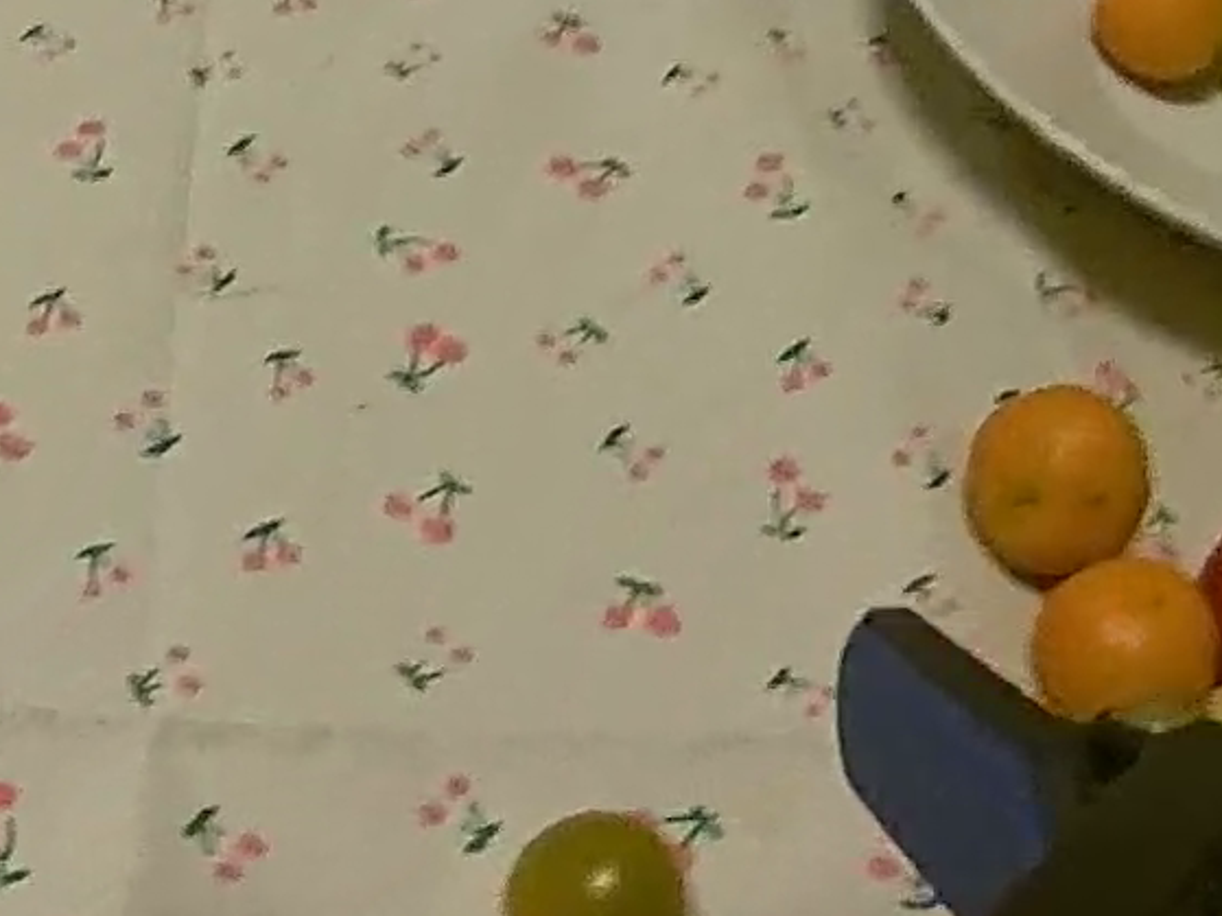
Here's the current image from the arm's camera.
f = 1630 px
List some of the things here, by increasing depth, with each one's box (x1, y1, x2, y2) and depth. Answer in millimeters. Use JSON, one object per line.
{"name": "orange fruit", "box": [1030, 555, 1220, 721], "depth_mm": 262}
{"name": "orange fruit", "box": [962, 385, 1150, 584], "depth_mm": 279}

